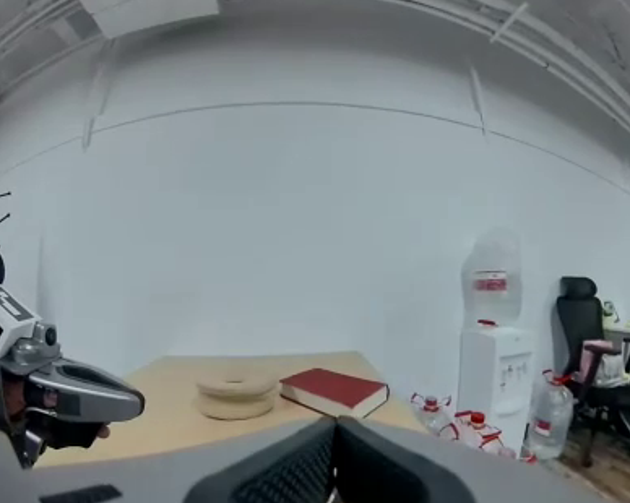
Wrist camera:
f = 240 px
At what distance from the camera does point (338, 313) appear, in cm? ~120.7cm
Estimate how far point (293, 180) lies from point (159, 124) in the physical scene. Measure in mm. ~926mm
